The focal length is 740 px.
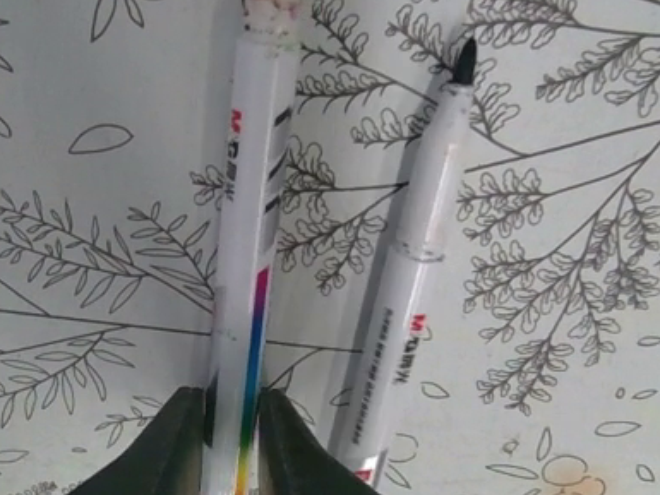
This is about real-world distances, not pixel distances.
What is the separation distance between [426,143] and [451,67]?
0.013 metres

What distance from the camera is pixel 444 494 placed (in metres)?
0.163

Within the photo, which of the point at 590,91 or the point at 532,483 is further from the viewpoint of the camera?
the point at 532,483

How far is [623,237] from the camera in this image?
0.141 m

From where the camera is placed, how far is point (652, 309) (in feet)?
0.483

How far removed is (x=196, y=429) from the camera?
119 mm

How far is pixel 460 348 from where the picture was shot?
0.487 feet

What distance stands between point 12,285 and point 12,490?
53 millimetres

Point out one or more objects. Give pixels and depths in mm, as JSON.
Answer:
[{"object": "black-tipped pen", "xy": [414, 266], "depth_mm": 140}]

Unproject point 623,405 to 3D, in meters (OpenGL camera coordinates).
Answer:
(0.059, -0.033, -0.156)

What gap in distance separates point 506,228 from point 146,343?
0.072 meters

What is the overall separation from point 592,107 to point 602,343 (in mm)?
47

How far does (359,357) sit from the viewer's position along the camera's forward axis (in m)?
0.148

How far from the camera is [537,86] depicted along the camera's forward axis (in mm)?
129

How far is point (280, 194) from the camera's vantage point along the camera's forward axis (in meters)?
0.132

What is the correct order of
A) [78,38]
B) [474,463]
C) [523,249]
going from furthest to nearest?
[474,463] > [523,249] > [78,38]

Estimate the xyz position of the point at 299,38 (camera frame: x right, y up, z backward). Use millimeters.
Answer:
(-5, 33, -122)

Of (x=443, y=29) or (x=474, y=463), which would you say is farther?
(x=474, y=463)
